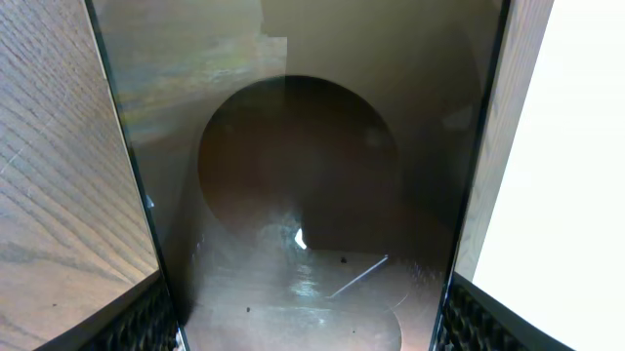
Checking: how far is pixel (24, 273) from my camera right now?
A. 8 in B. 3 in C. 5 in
A
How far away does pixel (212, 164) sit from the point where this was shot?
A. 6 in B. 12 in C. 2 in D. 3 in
D
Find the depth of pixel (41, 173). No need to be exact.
7 in
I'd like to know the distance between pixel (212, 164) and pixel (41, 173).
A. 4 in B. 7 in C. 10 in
B
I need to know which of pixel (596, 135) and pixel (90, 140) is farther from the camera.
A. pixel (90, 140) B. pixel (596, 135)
B
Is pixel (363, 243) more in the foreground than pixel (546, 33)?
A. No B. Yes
B
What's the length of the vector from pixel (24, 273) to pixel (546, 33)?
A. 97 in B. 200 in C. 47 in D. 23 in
D
